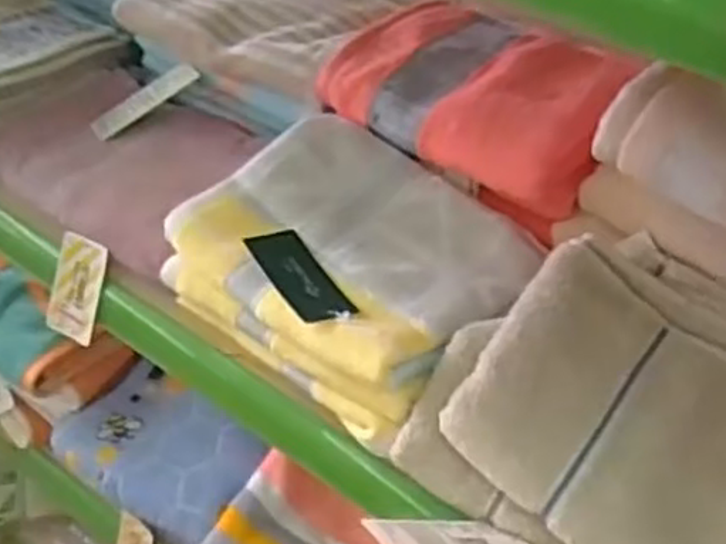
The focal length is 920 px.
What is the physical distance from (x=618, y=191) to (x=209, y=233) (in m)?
0.25

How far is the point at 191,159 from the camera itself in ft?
2.25

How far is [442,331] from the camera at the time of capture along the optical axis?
52.0 cm

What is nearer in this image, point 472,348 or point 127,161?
point 472,348

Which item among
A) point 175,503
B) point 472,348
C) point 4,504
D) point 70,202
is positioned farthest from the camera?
point 4,504

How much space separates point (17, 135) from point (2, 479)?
2.085 feet

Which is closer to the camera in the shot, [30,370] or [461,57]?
[461,57]

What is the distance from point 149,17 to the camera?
0.70m

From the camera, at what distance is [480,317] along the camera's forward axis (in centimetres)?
53.2

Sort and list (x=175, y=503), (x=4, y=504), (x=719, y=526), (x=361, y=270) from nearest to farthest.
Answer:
(x=719, y=526)
(x=361, y=270)
(x=175, y=503)
(x=4, y=504)

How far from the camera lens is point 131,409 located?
2.846ft

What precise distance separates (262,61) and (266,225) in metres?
0.17

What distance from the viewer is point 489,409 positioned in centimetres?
44.5

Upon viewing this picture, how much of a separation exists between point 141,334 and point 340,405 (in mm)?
170

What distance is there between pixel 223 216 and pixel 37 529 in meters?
0.75

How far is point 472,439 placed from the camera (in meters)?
0.45

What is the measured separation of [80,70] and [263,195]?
0.26 metres

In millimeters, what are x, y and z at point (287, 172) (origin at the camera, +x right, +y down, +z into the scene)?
(-48, -64, 591)

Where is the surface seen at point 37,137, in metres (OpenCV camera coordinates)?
(-0.242, -0.100, 0.681)

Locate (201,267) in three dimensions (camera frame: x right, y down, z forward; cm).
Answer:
(-9.7, -0.3, 54.9)

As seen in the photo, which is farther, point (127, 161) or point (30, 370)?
point (30, 370)

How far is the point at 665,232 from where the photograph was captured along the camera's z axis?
21.45 inches

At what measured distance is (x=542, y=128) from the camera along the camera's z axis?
0.58 meters
